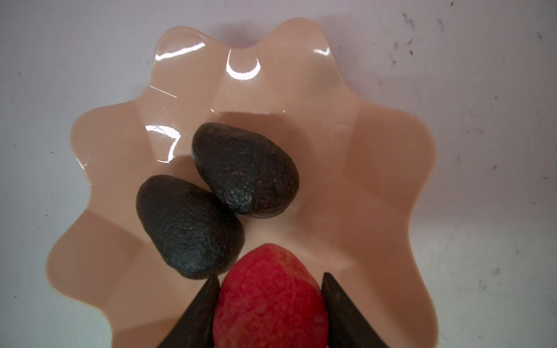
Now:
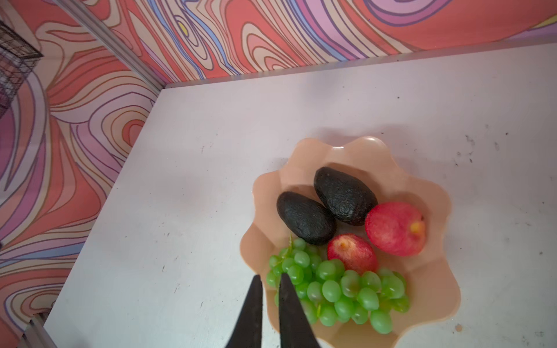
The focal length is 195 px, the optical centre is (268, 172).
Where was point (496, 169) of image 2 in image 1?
[442, 59]
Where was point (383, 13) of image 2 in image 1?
out of view
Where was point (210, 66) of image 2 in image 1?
out of view
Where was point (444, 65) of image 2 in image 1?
out of view
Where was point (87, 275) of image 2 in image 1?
out of view
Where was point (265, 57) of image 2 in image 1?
out of view
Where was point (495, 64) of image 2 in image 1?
out of view
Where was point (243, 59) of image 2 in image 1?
out of view
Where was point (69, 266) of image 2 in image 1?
out of view
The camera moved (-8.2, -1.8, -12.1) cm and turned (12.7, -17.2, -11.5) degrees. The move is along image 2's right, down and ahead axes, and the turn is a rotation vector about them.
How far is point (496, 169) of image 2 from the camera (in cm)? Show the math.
Same point in image 1: (442, 59)
Lens distortion: small, but non-square pixels can throw off triangulation
Depth ≈ 25.1 cm
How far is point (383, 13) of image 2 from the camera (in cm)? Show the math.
Same point in image 1: out of view, so can't triangulate
Depth ≈ 34.1 cm
